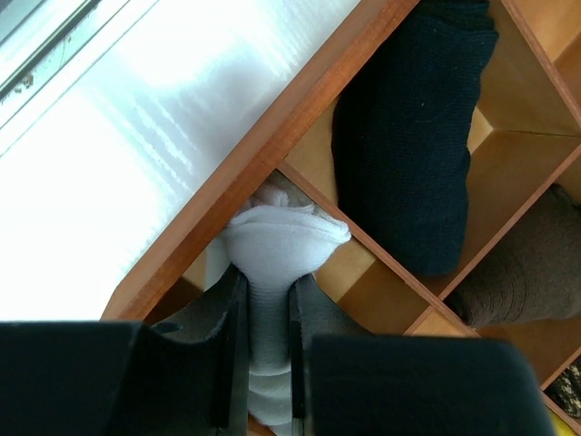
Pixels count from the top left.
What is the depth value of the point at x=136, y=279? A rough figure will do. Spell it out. five inches
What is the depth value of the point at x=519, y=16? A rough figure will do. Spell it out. four inches
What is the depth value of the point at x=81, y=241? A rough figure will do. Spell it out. six inches
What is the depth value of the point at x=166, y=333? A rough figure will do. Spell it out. three inches
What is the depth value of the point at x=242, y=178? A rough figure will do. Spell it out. four inches
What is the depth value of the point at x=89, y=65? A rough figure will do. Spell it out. five inches
